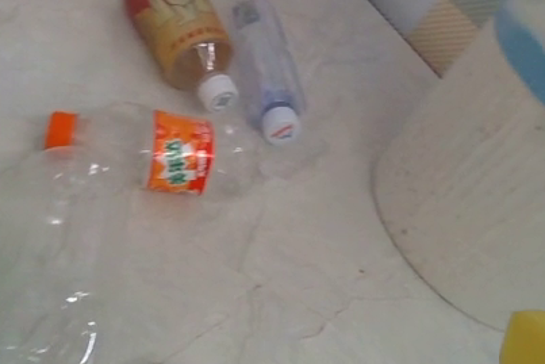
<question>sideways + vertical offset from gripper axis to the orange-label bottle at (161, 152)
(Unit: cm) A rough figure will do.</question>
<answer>left by 5 cm and down by 9 cm</answer>
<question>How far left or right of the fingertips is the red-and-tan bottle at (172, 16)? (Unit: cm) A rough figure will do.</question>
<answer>left by 5 cm</answer>
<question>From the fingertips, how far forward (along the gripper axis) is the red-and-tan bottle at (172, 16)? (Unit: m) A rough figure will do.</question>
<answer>0.39 m</answer>
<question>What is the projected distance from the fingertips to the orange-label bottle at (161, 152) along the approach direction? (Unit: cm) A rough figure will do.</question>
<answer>25 cm</answer>
